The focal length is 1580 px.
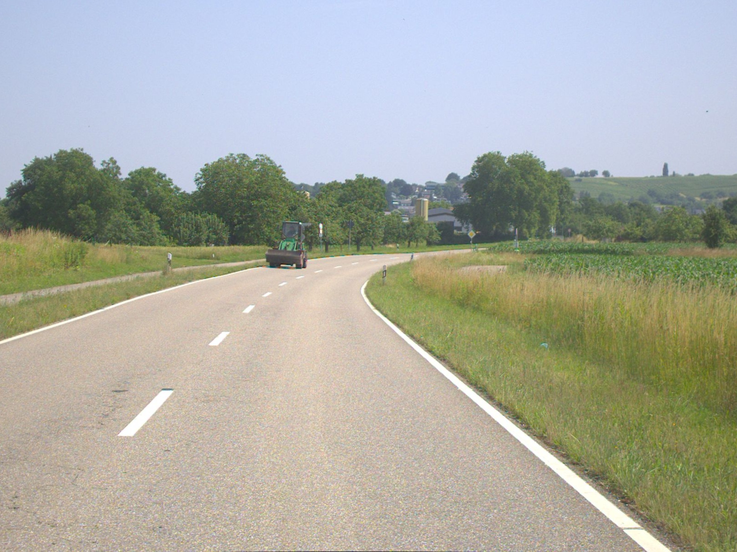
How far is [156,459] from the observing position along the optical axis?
37.0 ft

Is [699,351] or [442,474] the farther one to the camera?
[699,351]

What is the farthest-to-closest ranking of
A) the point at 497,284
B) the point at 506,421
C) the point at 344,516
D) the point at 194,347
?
the point at 497,284
the point at 194,347
the point at 506,421
the point at 344,516

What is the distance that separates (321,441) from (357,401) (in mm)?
3443

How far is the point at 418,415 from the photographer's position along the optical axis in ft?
47.9

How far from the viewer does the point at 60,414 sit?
14.1m

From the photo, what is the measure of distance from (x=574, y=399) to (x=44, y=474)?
5743 millimetres

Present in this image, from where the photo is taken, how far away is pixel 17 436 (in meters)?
12.5

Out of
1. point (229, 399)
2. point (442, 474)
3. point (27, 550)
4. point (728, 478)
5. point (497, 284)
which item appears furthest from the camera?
point (497, 284)

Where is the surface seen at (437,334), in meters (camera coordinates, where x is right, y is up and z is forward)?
(1.16, -0.96, 26.32)

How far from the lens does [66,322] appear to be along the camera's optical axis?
29.1 meters

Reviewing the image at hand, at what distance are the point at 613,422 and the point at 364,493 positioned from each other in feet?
12.2

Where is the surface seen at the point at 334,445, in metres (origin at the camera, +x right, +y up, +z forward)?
(-0.26, -1.31, 12.24)

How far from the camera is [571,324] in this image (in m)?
25.1

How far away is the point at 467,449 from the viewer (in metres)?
12.2

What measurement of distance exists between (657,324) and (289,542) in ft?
38.9

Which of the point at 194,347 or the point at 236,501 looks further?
the point at 194,347

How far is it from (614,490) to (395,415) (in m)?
4.55

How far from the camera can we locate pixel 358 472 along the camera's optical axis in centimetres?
1078

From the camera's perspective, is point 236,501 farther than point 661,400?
No

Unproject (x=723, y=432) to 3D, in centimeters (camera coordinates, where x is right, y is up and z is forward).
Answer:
(287, -126, 1281)

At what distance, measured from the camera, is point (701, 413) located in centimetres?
1400

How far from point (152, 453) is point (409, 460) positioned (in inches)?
74.2
